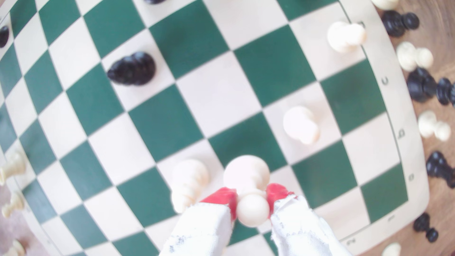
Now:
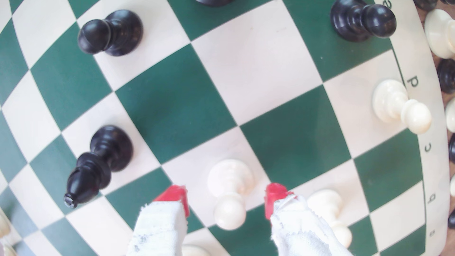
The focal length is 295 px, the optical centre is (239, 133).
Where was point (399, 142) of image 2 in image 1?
[357, 71]
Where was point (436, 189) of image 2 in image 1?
[403, 125]
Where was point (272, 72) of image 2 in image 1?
[254, 16]
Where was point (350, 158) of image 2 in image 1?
[316, 80]
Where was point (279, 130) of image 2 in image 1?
[260, 55]
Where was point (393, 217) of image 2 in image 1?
[365, 145]
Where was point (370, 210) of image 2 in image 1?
[342, 134]
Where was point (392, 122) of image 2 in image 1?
[345, 52]
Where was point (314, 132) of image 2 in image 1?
[285, 57]
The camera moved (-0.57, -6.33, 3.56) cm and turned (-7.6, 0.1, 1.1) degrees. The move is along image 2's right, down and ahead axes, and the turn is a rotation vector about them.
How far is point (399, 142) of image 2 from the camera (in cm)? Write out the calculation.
Match in image 1: (357, 71)
Lens distortion: too large to triangulate
Estimated depth ≈ 11.9 cm
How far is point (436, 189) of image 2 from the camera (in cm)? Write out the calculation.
Match in image 1: (403, 125)
Lens distortion: too large to triangulate
Estimated depth ≈ 13.1 cm
